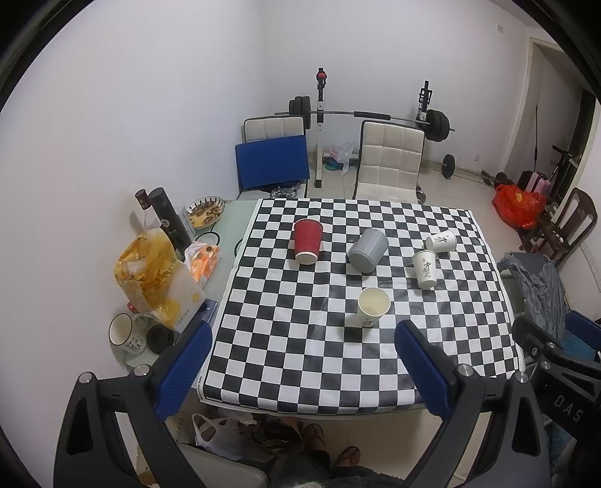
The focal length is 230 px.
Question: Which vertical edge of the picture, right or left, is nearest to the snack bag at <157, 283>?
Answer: left

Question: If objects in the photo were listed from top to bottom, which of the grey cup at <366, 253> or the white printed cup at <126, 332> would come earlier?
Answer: the grey cup

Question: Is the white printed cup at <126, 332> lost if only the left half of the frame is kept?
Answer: no

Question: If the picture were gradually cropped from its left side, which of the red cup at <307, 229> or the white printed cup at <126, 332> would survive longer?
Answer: the red cup

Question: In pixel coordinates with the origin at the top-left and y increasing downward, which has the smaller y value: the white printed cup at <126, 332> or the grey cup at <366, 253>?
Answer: the grey cup

